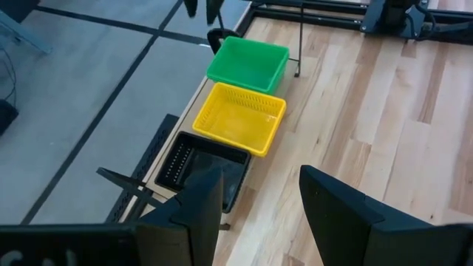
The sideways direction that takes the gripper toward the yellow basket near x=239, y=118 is left.
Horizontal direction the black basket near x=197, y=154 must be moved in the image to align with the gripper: right.
